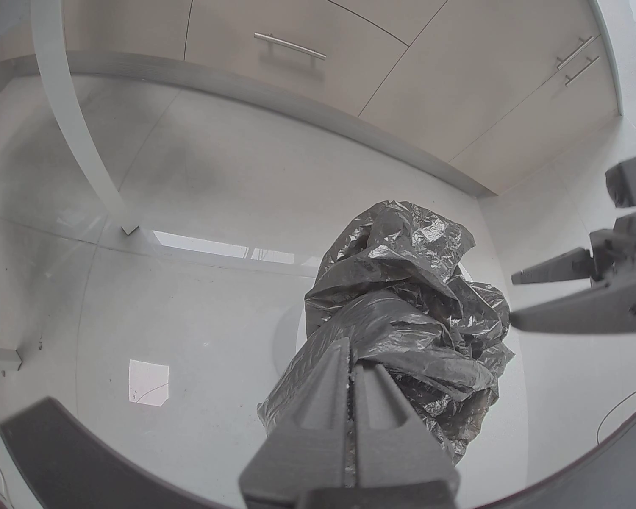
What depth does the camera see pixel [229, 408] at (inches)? About 11.6 inches.
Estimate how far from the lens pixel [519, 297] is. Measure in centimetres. About 68.2 centimetres.
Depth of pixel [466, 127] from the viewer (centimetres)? About 48.8 centimetres.
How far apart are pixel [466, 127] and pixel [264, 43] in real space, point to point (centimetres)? About 58.7 centimetres.
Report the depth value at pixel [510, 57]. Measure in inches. About 10.3 inches.
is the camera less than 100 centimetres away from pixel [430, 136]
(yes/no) Yes.
